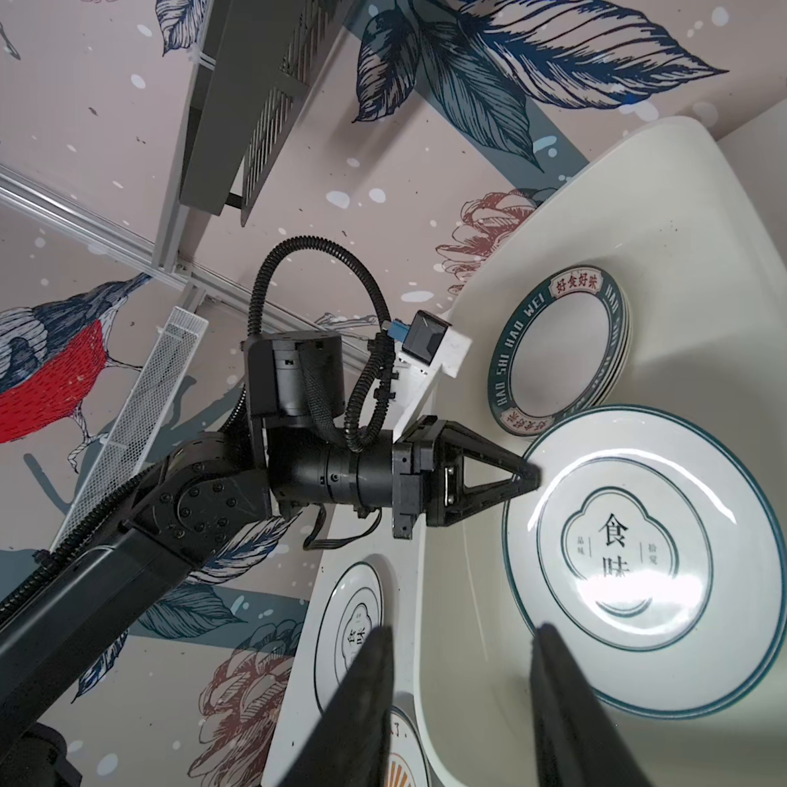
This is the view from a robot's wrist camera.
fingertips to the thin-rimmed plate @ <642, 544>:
0.230 meters
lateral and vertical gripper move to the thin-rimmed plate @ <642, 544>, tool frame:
0.119 meters right and 0.125 meters down
